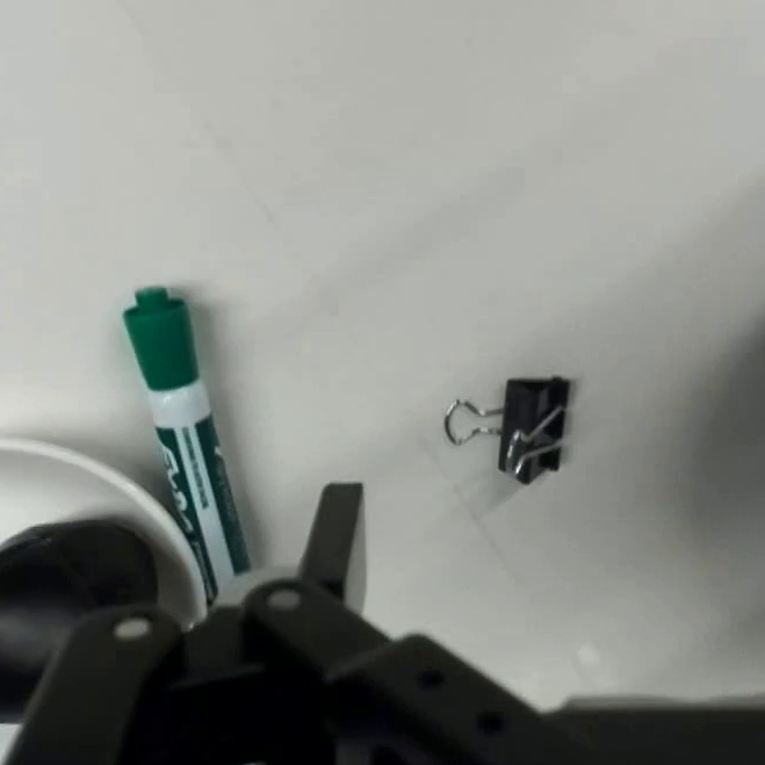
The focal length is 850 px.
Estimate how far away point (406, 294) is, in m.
0.26
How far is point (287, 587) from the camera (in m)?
0.12
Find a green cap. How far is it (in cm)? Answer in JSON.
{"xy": [156, 319], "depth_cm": 24.1}
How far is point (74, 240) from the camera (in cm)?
24.0
